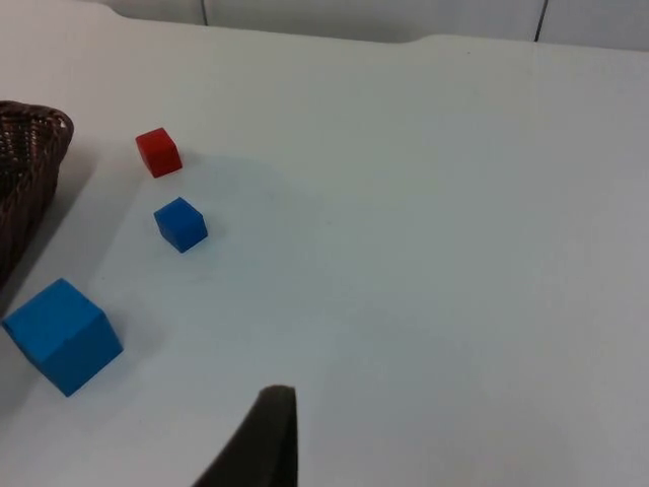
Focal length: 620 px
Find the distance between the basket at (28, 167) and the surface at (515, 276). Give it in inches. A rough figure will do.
around 16 in
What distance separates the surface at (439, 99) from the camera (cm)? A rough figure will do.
around 65 cm
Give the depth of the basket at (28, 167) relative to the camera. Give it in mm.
around 501 mm
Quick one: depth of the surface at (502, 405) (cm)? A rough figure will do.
around 42 cm
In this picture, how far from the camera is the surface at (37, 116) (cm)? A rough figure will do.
around 54 cm
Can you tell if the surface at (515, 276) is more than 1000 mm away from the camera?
no
